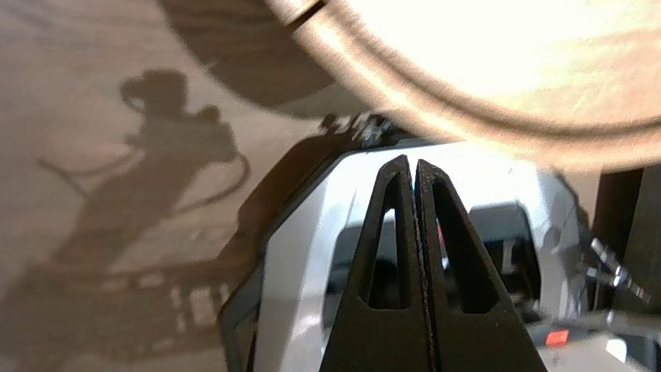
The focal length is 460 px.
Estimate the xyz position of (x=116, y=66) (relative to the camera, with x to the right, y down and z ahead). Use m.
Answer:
(-0.347, -0.196, 0.790)

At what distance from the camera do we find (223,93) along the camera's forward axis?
0.823m

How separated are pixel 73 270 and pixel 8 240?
4.50 inches

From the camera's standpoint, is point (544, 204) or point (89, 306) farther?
point (89, 306)

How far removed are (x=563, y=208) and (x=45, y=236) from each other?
87.3cm

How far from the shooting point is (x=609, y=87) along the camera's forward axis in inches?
8.46

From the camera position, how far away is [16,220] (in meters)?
0.854

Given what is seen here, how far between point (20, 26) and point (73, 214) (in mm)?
314

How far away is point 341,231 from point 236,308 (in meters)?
0.201

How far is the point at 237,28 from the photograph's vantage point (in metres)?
0.788

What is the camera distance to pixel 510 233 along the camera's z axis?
637 mm

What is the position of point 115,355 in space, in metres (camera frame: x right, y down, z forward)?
(-0.419, 0.333, 0.948)

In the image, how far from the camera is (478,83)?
0.207 m

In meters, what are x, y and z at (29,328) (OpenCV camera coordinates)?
(-0.555, 0.264, 0.911)

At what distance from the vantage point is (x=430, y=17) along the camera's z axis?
0.639 ft

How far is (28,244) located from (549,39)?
0.932 meters

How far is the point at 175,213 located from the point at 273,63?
329 mm

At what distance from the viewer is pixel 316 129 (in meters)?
0.860

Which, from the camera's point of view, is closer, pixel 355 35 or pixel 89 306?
pixel 355 35

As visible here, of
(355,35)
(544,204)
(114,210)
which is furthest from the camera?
(114,210)

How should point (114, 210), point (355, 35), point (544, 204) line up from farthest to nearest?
point (114, 210) > point (544, 204) > point (355, 35)

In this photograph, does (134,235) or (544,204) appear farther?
(134,235)

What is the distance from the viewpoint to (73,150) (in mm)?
829
